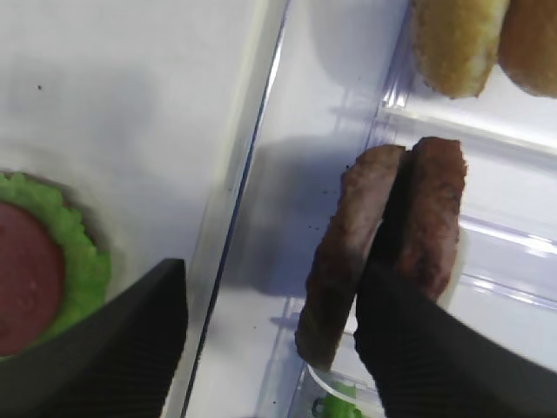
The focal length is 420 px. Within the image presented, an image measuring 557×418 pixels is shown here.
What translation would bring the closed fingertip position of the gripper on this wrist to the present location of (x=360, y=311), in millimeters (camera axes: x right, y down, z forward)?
(24, 9, 2)

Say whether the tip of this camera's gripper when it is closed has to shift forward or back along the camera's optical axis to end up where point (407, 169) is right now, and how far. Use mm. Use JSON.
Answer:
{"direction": "forward", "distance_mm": 25}

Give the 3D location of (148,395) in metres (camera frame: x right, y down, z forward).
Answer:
(-0.028, 0.043, 0.092)

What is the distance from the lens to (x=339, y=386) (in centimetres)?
22.8

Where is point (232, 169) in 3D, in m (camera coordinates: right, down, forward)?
(-0.025, -0.014, 0.225)

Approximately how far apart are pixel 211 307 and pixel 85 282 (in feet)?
0.219

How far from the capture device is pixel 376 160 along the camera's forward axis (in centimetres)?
13.7

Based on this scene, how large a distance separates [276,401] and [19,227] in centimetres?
16.5

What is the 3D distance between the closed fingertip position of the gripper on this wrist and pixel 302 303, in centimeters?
11.5

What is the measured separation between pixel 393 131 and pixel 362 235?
9.9 cm

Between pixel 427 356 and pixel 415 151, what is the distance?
87 millimetres

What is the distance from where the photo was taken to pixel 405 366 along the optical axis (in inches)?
3.50

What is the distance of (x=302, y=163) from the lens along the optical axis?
221 millimetres

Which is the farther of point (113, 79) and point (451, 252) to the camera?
point (113, 79)

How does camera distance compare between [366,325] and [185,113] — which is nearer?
[366,325]

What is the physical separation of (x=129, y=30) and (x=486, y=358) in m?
0.218

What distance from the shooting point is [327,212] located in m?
0.223

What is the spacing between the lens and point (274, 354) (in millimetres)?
238

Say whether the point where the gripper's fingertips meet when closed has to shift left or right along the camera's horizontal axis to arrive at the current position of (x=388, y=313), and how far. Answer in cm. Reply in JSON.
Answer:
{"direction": "right", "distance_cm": 2.5}

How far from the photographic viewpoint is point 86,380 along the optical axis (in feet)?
0.203

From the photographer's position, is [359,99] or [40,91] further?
[40,91]

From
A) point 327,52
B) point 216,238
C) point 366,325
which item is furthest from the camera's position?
point 216,238

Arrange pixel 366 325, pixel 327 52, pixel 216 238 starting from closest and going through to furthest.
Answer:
pixel 366 325 → pixel 327 52 → pixel 216 238

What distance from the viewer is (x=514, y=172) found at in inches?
8.15

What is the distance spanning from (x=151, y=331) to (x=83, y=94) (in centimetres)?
17.9

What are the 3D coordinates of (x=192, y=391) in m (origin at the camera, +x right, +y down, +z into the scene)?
(-0.051, 0.114, 0.249)

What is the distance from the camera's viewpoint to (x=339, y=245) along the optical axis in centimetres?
13.0
